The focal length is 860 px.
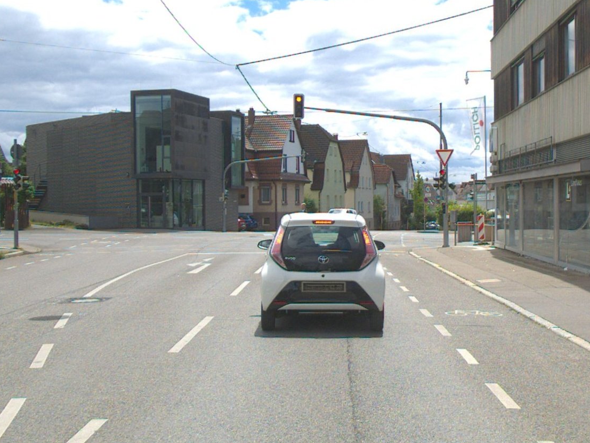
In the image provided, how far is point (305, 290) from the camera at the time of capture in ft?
33.2

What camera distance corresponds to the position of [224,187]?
68924mm

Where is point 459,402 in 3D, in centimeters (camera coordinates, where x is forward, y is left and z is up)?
(710, -137, -144)

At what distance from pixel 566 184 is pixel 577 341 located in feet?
40.6

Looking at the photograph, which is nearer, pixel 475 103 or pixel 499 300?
pixel 499 300

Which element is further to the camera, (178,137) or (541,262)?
(178,137)

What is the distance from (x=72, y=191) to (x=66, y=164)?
2146mm

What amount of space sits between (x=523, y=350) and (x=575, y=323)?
223 cm

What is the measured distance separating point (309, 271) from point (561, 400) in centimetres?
415

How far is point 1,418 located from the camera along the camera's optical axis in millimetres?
6632

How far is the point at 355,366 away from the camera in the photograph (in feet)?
28.3

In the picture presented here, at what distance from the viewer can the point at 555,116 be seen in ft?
71.9

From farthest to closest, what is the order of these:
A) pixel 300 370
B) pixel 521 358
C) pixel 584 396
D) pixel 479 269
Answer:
pixel 479 269, pixel 521 358, pixel 300 370, pixel 584 396

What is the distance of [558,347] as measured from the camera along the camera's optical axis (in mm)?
9981

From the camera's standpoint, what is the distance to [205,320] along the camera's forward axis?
12238mm

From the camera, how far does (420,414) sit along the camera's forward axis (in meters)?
6.67

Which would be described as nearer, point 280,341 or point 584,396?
point 584,396

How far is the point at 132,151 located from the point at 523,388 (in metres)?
60.0

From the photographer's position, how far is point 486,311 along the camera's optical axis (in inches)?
535

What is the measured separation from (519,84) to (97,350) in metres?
21.5

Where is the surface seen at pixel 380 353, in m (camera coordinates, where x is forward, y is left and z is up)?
(9.45, -0.95, -1.38)

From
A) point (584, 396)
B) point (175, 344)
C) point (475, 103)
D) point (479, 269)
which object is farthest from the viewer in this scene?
point (475, 103)

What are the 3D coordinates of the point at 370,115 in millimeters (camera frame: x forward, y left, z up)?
(36713, -3211, 4328)
